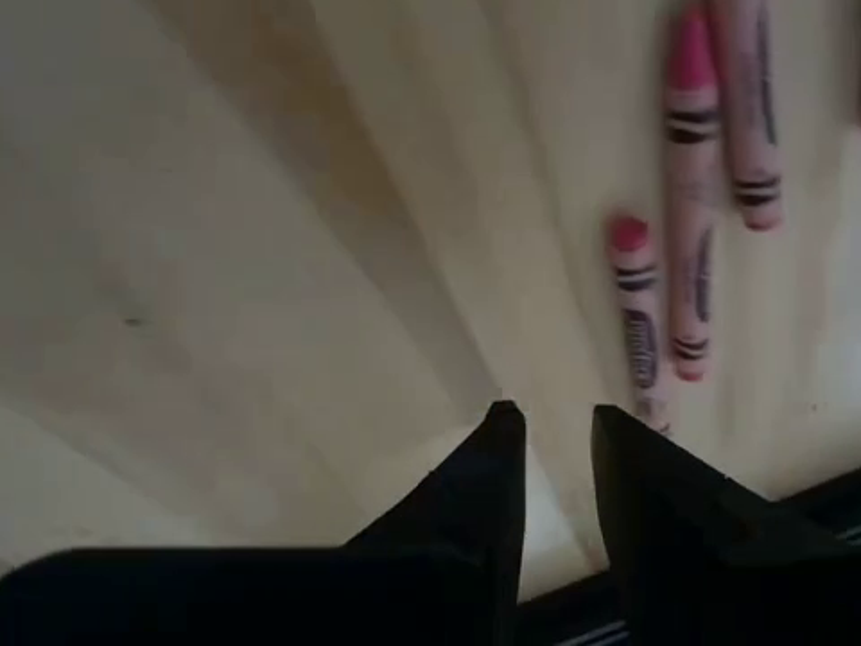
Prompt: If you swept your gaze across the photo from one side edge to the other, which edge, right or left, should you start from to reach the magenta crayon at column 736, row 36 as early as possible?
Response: right

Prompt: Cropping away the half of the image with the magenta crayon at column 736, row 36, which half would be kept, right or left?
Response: left

